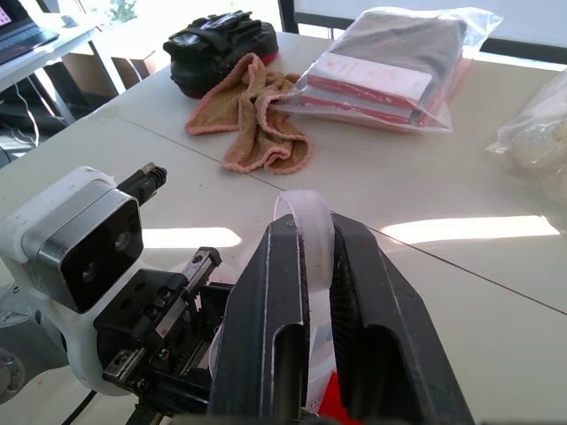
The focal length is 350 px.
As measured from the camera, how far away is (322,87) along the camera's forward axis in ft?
1.631

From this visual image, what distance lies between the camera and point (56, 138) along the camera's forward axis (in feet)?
2.096

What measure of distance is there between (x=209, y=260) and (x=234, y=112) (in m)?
0.423

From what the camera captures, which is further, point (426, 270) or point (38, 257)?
point (426, 270)

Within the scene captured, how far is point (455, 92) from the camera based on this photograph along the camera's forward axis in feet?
1.691

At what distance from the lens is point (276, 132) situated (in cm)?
49.2

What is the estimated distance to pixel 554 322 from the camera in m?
0.281

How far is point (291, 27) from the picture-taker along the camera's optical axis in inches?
43.88

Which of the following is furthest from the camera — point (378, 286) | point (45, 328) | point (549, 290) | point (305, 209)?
point (549, 290)

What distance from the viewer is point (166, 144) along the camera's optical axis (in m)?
0.564

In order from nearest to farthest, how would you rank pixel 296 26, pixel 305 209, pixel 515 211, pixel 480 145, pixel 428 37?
1. pixel 305 209
2. pixel 515 211
3. pixel 480 145
4. pixel 428 37
5. pixel 296 26

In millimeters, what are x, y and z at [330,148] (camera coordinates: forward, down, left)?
(486, -87, -69)

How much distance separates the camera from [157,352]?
15.0 cm

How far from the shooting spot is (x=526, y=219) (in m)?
0.350

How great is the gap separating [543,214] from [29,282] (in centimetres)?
42.1

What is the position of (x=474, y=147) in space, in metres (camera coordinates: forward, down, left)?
(0.433, -0.079, -0.241)

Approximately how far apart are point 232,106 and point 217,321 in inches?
17.74

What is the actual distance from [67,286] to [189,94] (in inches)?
22.92

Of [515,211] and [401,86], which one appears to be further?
[401,86]

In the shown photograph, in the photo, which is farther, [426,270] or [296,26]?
[296,26]

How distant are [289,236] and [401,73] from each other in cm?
46.9

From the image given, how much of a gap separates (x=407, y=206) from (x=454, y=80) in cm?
22.2

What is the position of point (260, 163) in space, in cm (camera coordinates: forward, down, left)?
(47.0, -6.4, 2.6)
